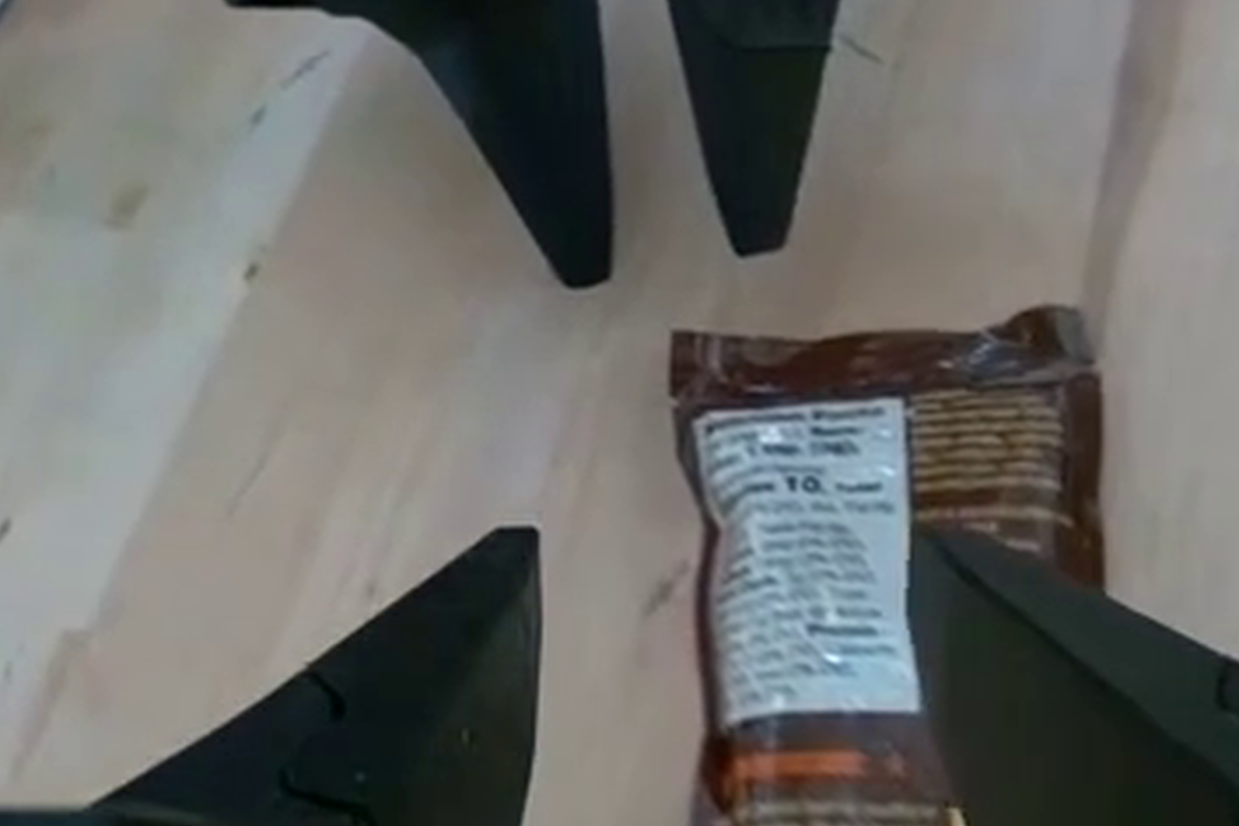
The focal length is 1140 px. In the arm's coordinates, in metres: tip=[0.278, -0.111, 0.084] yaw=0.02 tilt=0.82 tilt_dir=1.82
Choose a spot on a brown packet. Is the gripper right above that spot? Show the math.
Brown packet: pixel (876, 435)
Where the gripper would land: (792, 692)
Error right in the image ≈ 0.017 m
Error up in the image ≈ 0.046 m
Image right, in the arm's axes = (cos(yaw), sin(yaw)) = (cos(0.02), sin(0.02)) = (1.000, 0.020)
Image up, in the arm's axes = (-sin(yaw), cos(yaw)) = (-0.020, 1.000)
Move = error right · image right + error up · image up = 0.017 · (1.000, 0.020) + 0.046 · (-0.020, 1.000) = (0.016, 0.046) m
New position = tip + move = (0.278, -0.111) + (0.016, 0.046) = (0.294, -0.065) m
Distance to move = √(0.016² + 0.046²) = 0.049 m
Lined up (within 0.02 m)? 0.049 ≥ 0.02, so no
